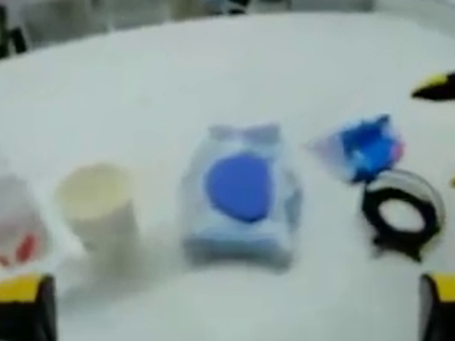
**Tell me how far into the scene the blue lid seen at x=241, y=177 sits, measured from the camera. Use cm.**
About 37.1 centimeters from the camera.

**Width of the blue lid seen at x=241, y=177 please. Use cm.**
I'd estimate 7.6 centimeters.

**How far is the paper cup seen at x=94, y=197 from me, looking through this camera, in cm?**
Roughly 23.8 centimeters.

